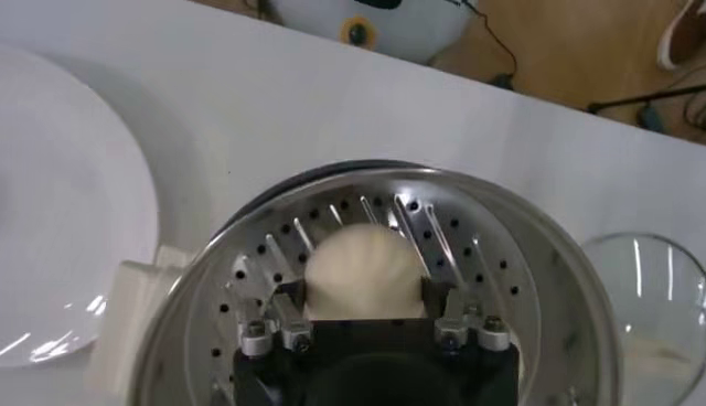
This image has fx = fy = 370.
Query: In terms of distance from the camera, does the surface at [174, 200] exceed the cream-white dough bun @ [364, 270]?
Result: yes
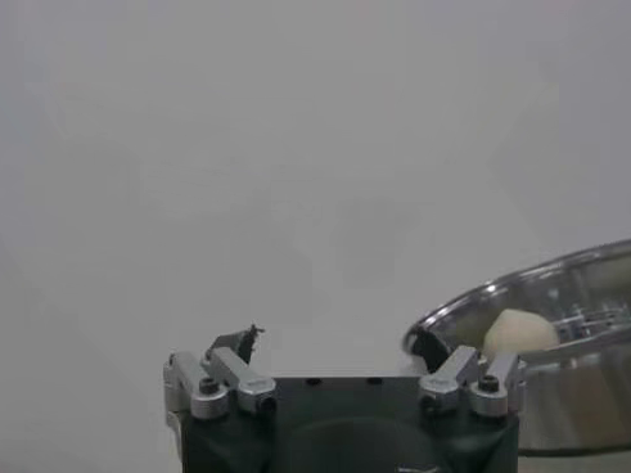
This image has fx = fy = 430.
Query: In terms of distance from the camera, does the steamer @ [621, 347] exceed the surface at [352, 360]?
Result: no
